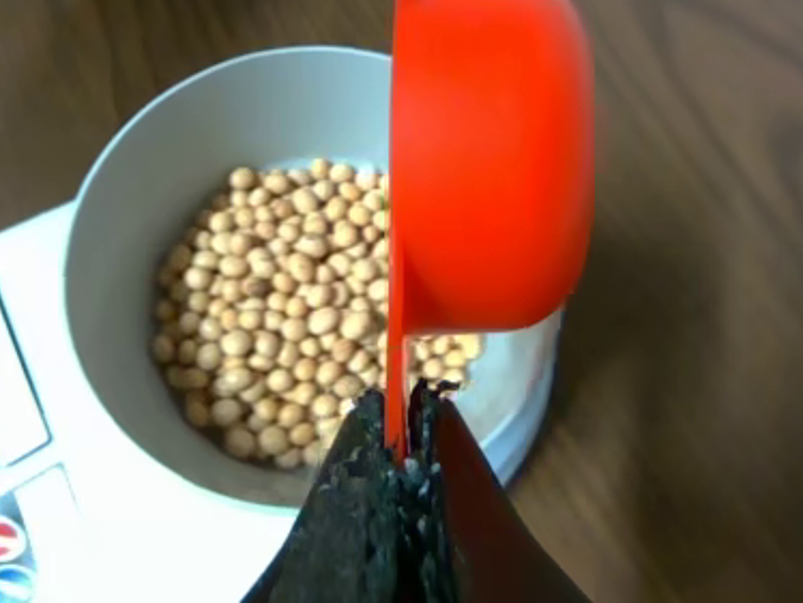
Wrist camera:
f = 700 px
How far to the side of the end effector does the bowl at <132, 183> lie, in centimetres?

left by 6.6 cm

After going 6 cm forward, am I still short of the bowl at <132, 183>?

yes

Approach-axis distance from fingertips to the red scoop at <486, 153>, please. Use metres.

roughly 0.019 m

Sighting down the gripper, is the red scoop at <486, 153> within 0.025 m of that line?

no

